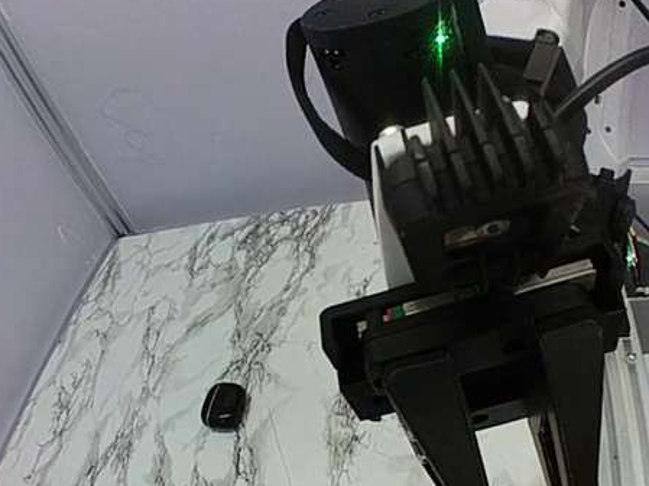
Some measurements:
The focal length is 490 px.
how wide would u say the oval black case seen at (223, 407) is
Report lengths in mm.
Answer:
48 millimeters
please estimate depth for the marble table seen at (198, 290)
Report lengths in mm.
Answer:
660 millimeters
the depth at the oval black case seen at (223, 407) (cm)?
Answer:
49.5 centimeters
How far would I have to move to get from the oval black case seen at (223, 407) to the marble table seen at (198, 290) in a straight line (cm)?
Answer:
22.3 centimeters
